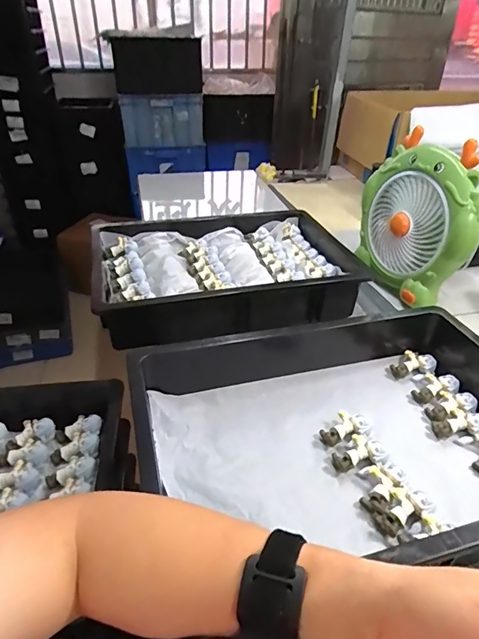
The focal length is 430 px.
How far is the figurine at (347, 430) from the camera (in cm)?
49.7
